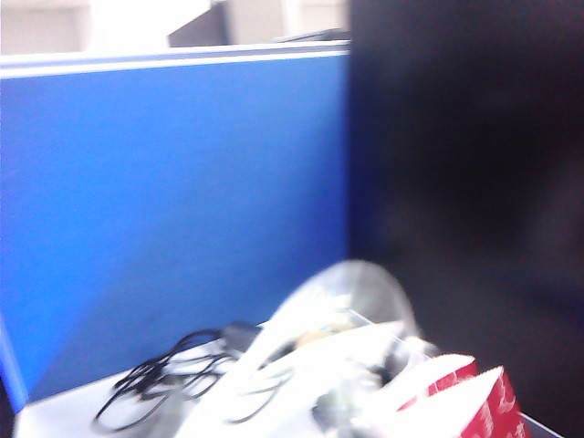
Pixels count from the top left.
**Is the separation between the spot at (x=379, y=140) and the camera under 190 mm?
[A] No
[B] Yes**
[A] No

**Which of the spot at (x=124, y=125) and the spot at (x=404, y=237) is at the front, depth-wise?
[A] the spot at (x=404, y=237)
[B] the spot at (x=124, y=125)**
[A] the spot at (x=404, y=237)

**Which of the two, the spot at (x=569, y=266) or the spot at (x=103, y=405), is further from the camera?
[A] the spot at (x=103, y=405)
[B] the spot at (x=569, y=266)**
[A] the spot at (x=103, y=405)

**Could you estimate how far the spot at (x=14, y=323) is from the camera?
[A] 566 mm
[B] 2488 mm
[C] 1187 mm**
[A] 566 mm

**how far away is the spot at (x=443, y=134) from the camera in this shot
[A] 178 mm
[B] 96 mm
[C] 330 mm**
[C] 330 mm

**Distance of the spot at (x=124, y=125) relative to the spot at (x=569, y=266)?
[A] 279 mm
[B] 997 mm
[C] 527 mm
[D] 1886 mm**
[C] 527 mm

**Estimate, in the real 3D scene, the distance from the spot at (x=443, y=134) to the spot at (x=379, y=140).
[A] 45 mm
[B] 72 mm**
[B] 72 mm

